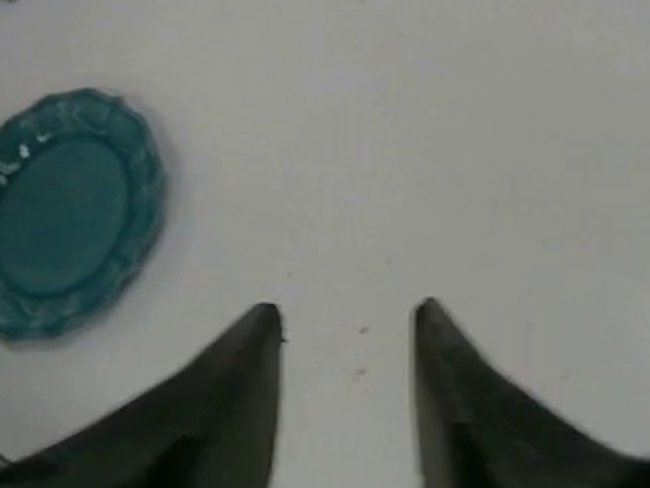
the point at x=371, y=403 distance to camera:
50.0 cm
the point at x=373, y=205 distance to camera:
54.0 cm
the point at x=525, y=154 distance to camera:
50.4 cm
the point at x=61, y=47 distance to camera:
70.9 cm
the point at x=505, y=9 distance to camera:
54.2 cm
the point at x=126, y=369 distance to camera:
58.2 cm
